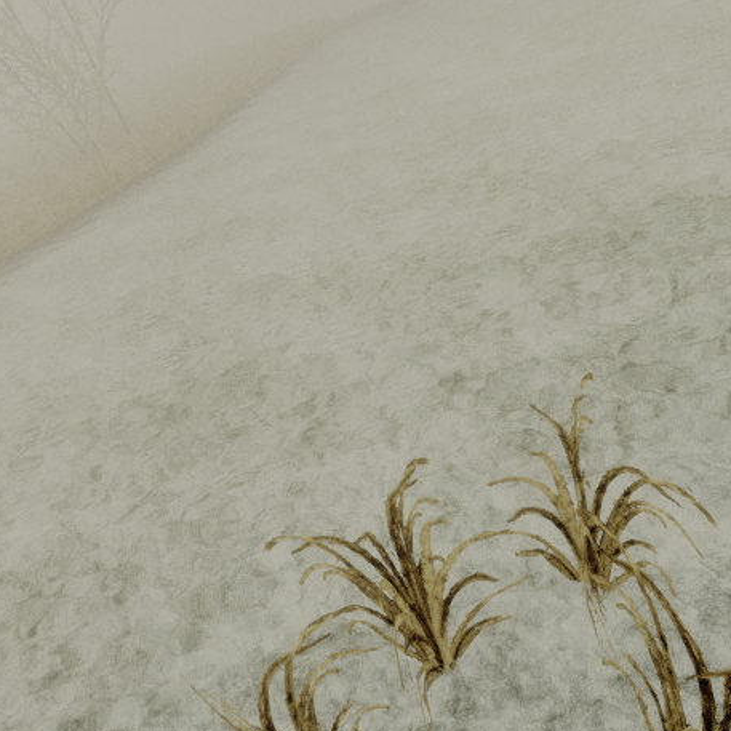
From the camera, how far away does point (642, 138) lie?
24.7 ft

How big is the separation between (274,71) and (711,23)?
17.9 metres

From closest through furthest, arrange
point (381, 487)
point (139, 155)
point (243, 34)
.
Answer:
1. point (381, 487)
2. point (139, 155)
3. point (243, 34)

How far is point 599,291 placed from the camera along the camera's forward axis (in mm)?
5156

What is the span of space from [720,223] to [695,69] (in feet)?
17.6

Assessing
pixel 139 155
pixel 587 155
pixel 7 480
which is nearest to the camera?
pixel 7 480

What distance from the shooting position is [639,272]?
5205mm

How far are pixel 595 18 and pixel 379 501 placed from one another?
1545 cm

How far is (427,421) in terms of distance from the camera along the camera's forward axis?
4.49 meters

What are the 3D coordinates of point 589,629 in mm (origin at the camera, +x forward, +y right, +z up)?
(2928, 1262, -1493)

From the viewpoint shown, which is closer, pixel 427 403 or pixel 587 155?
pixel 427 403

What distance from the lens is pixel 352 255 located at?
24.2ft

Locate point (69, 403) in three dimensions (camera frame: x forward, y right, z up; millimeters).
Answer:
(6510, -3840, -497)

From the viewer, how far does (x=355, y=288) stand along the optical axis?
21.7ft

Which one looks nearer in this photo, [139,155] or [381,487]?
[381,487]

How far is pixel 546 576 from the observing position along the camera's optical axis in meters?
3.22

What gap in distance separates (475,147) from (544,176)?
6.96 ft

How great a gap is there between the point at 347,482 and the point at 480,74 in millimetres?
12418

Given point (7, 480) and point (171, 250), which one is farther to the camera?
point (171, 250)

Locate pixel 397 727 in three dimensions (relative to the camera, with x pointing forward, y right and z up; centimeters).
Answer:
(282, 17, -200)

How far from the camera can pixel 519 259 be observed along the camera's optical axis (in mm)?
6017

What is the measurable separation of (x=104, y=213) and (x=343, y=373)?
10.9 metres

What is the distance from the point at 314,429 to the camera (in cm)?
483
